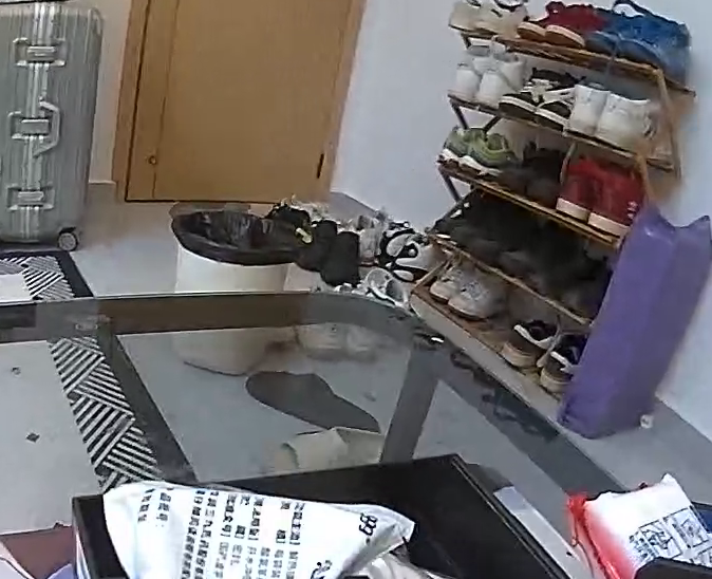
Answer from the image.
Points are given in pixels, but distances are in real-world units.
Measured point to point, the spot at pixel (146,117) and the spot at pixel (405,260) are 1.14 m apart.
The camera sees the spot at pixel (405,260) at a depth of 2.29 m.
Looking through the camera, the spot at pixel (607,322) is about 1.54 m away.
